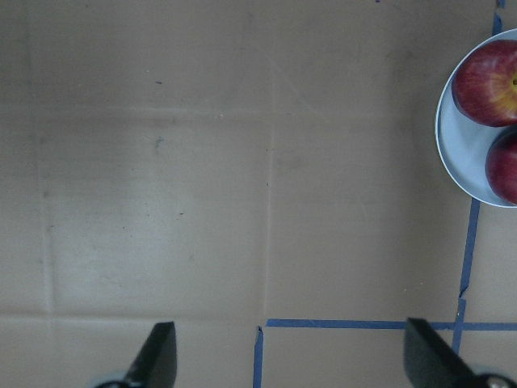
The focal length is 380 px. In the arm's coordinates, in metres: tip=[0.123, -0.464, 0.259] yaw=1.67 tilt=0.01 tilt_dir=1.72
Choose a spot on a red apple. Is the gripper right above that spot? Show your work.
Red apple: pixel (485, 78)
Spot straight below the gripper: (268, 219)
Gap right in the picture: about 0.194 m
Gap up in the picture: about 0.136 m
Picture right, in the arm's axes = (cos(yaw), sin(yaw)) = (cos(1.67), sin(1.67)) = (-0.099, 0.995)
Picture up, in the arm's axes = (-sin(yaw), cos(yaw)) = (-0.995, -0.099)
Move = gap right * picture right + gap up * picture up = 0.194 * (-0.099, 0.995) + 0.136 * (-0.995, -0.099) = (-0.155, 0.180) m
Target = tip + move = (0.123, -0.464) + (-0.155, 0.180) = (-0.032, -0.284) m
Length of the move = sqrt((-0.155)^2 + 0.180^2) = 0.238 m
Lined up (within 0.02 m)? 0.238 >= 0.02, so no
